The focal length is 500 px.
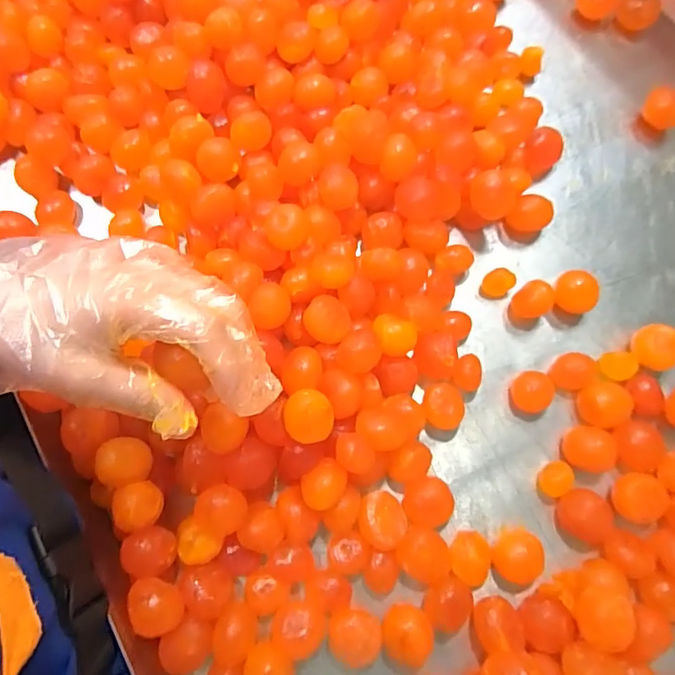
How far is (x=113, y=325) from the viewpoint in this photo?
0.676 feet

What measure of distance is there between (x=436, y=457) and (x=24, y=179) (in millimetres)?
378

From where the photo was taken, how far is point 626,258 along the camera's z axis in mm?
399

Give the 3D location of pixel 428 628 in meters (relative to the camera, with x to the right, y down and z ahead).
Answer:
(0.055, 0.177, 0.327)

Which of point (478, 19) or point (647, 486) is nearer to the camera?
point (647, 486)

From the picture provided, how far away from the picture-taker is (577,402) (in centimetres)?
37.1

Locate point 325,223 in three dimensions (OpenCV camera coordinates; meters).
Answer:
(-0.009, -0.082, 0.350)

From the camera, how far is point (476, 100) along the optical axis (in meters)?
0.387

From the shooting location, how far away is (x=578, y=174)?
1.344 feet

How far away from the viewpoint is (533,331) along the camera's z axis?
384 mm

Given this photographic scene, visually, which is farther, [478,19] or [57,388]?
[478,19]

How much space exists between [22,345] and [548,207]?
35.8 cm

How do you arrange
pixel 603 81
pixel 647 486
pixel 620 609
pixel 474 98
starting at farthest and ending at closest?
pixel 603 81 > pixel 474 98 > pixel 647 486 > pixel 620 609

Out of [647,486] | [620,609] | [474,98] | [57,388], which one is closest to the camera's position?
[57,388]

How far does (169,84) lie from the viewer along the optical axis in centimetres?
37.7

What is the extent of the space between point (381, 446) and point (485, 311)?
0.139 meters

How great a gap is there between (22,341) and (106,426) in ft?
0.402

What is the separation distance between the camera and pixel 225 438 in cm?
30.6

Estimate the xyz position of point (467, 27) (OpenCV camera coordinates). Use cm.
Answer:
(10.7, -25.8, 40.5)

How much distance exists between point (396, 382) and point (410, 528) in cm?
9.3

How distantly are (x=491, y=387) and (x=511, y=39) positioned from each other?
299mm

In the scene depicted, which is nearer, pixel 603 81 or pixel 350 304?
pixel 350 304

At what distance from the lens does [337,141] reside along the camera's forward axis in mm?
362
